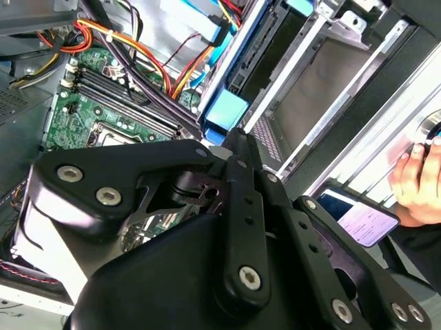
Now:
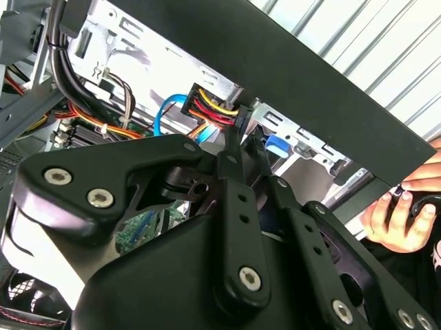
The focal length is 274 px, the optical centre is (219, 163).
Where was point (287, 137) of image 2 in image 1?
out of view
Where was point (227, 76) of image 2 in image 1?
out of view
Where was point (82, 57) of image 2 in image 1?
out of view
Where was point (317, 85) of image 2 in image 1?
out of view
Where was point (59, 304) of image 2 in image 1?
hidden
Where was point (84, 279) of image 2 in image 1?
on the gripper
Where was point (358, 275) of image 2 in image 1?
on the gripper
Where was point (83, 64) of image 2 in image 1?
out of view
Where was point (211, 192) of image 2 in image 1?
on the gripper
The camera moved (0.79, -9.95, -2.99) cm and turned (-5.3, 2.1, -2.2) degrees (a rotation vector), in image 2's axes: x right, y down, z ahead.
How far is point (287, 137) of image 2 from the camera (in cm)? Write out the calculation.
Same point in image 1: out of view, so can't triangulate
Depth ≈ 18.3 cm
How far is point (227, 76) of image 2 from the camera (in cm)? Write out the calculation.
Same point in image 1: out of view, so can't triangulate
Depth ≈ 14.5 cm
